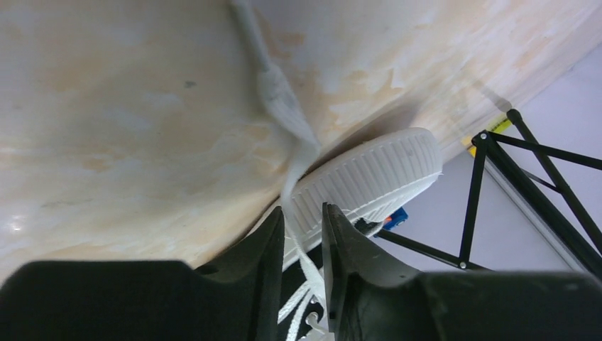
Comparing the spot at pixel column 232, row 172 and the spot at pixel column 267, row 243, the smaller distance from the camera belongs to the spot at pixel column 267, row 243.
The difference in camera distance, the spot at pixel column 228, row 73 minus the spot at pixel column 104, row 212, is -2 cm.
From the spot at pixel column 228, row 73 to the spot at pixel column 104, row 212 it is 6 cm.
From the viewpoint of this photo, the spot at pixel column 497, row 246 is 74 cm away.
